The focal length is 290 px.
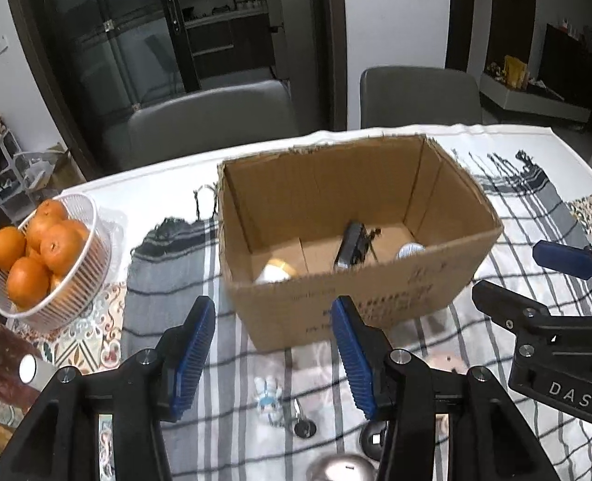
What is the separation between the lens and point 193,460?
0.717 ft

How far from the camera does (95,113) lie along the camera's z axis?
118.2 centimetres

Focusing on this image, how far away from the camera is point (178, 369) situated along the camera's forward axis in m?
0.075

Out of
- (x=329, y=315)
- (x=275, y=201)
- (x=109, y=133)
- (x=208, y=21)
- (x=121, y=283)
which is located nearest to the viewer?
(x=329, y=315)

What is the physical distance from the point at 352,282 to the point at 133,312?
11.35 inches

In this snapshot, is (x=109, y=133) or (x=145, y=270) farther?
(x=109, y=133)

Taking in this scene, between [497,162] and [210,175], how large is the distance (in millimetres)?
599

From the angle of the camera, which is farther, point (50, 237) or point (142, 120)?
point (142, 120)

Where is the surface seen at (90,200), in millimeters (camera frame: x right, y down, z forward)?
(-330, -63, 374)

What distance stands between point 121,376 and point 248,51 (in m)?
3.298

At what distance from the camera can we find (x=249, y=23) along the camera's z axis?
2.342 metres

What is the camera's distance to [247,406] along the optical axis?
9.84 inches

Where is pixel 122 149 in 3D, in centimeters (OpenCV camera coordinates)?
(-101.5, -53.6, 140.7)

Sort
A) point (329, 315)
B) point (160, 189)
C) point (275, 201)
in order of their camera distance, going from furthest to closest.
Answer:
1. point (160, 189)
2. point (275, 201)
3. point (329, 315)

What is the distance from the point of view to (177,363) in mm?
77

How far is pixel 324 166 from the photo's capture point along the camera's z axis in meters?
0.295

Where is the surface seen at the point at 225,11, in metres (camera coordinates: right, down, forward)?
(-0.714, -2.501, 2.331)

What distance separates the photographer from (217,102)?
1.723 feet

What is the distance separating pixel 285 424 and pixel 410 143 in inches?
12.77

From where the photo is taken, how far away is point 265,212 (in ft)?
1.076

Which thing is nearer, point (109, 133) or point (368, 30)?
point (368, 30)

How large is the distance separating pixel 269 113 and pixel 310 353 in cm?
45.8

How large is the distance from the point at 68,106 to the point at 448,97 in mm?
1737
